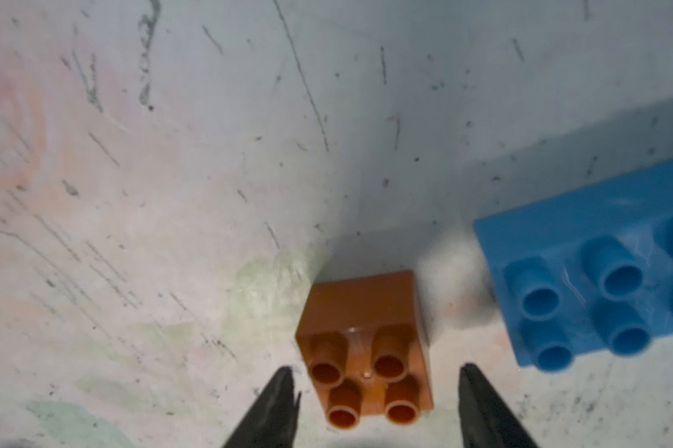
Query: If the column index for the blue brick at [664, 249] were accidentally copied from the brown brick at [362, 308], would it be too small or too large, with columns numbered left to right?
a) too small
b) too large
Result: a
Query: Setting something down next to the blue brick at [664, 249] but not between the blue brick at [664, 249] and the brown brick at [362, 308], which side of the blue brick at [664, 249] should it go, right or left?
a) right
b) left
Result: a
